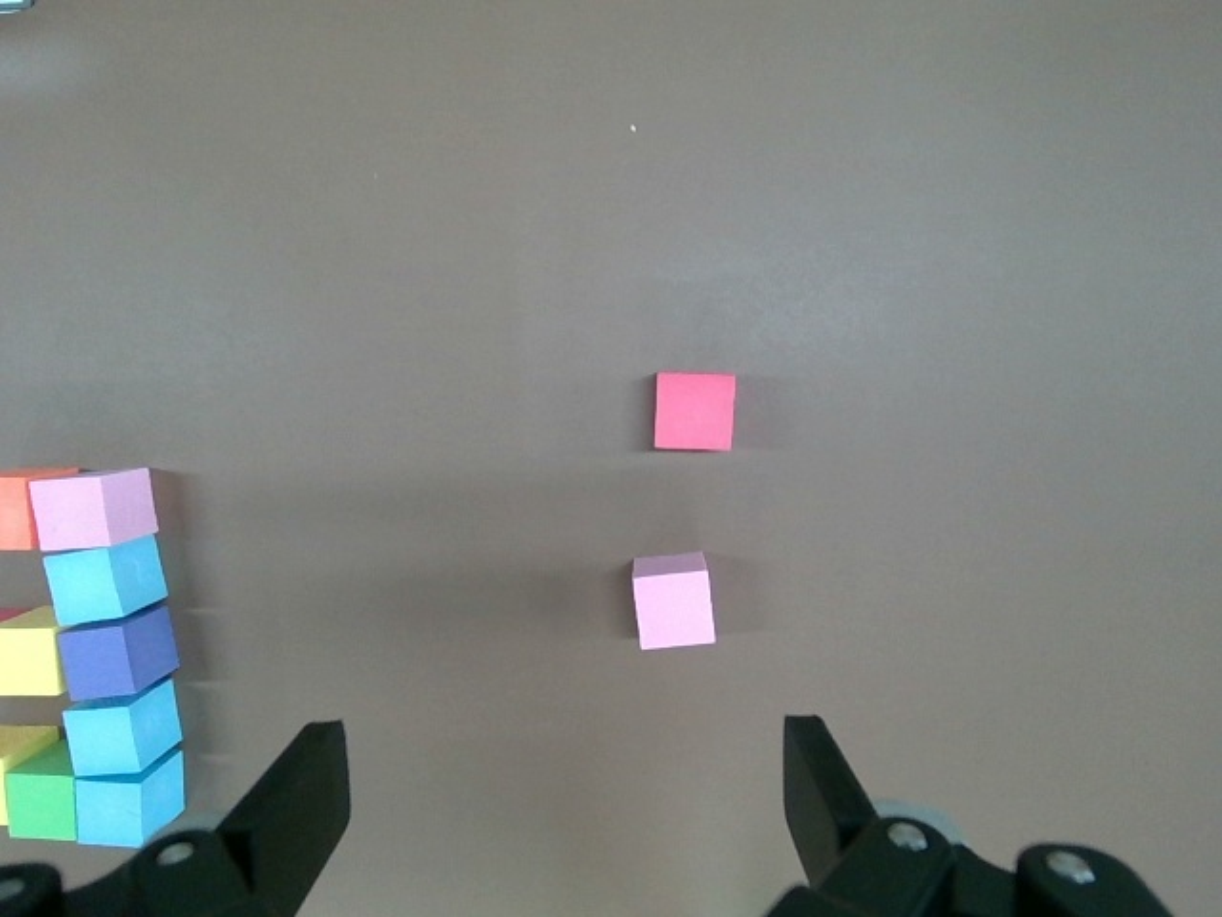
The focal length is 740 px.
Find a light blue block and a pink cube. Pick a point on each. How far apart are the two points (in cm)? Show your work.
Light blue block: at (100, 583), depth ≈ 61.8 cm
Pink cube: at (673, 593), depth ≈ 58.8 cm
Difference in the image plane ≈ 48.1 cm
Depth difference = 61.8 - 58.8 = 3.0 cm
Distance = √(difference in the image plane² + depth difference²) = √(48.1² + 3.0²) = 48.2 cm
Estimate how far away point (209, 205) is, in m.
0.64
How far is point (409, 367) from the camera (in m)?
0.64
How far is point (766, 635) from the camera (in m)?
0.65
